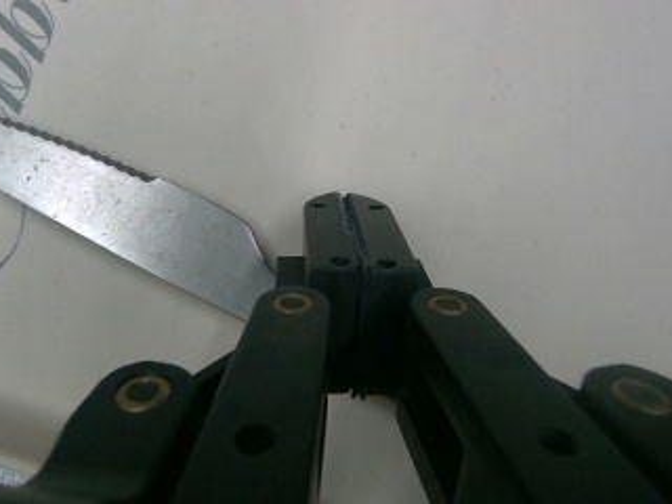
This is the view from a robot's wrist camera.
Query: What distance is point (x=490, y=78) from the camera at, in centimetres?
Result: 11.4 cm
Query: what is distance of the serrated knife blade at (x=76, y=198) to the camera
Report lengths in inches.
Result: 4.0 in
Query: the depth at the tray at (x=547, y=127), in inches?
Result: 4.5 in
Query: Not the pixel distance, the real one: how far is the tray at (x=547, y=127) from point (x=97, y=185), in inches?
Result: 4.3 in
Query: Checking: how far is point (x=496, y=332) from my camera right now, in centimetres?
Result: 7.0 cm
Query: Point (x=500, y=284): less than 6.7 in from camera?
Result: yes
